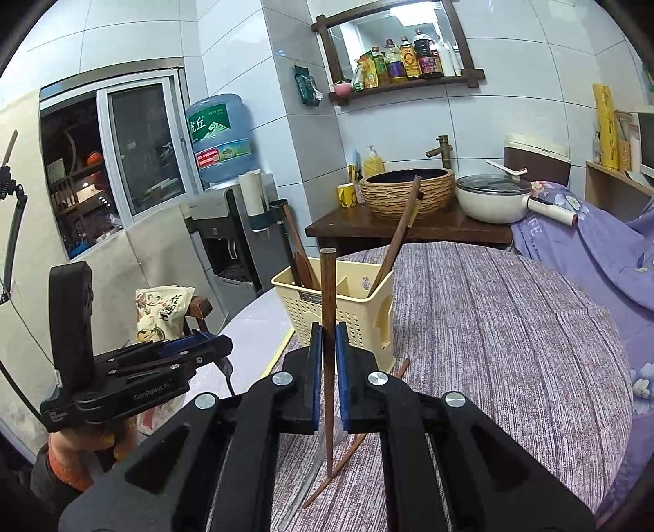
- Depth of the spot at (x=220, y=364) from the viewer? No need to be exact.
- 20 cm
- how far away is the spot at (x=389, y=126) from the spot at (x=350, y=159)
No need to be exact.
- 29 cm
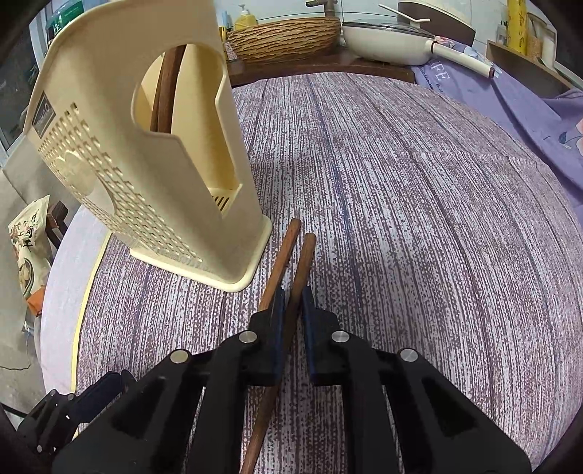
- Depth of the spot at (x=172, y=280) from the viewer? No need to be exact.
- 15 cm
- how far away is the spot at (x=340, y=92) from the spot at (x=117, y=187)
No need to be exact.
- 35 cm
